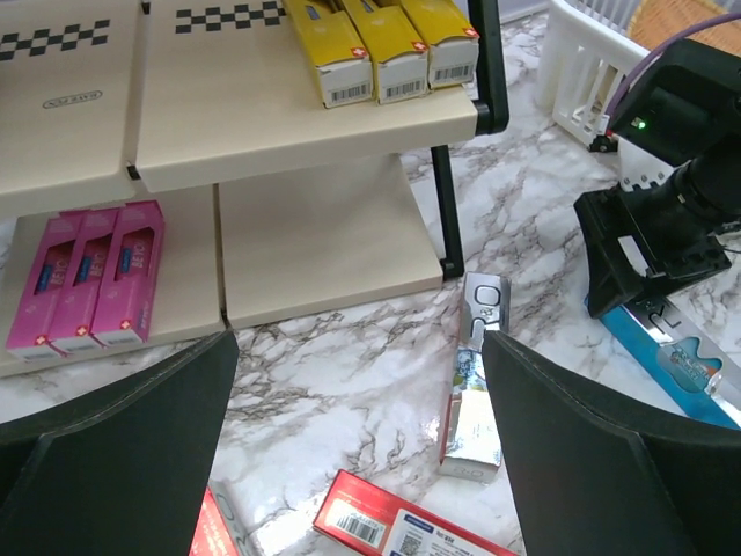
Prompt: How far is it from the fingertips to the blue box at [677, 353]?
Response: Around 398 mm

